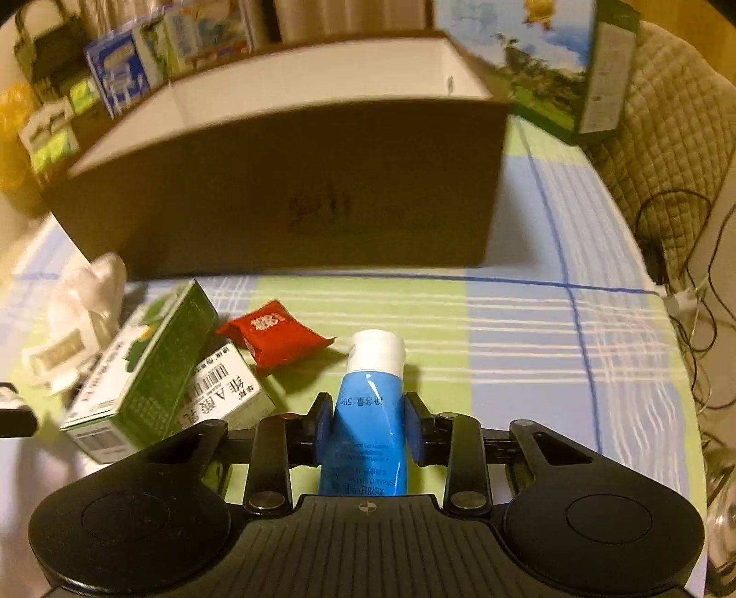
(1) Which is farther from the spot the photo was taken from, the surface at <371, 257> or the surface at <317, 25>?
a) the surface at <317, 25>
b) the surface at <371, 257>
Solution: a
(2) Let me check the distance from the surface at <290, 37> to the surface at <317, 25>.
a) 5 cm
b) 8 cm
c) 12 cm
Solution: c
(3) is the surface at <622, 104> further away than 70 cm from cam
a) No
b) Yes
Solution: a
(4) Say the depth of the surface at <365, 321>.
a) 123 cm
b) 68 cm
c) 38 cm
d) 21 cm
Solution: d
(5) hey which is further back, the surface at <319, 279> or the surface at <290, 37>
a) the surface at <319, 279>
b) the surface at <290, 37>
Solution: b
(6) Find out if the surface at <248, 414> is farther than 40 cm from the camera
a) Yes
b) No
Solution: b
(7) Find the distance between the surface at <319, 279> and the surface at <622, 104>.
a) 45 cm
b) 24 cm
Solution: a
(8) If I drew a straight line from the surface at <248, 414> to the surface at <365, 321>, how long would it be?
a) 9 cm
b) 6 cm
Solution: a
